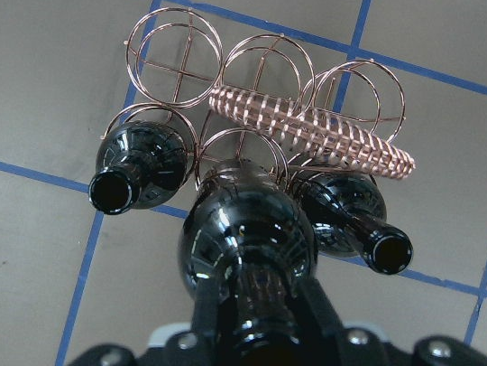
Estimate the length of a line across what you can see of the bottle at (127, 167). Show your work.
Physical span ≈ 6.9 cm
Opposite edges: (96, 159), (182, 181)
Span in the image = √((182 − 96)² + (181 − 159)²) = 89 px
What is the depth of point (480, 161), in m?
0.51
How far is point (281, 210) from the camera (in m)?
0.21
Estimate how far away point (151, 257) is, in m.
0.49
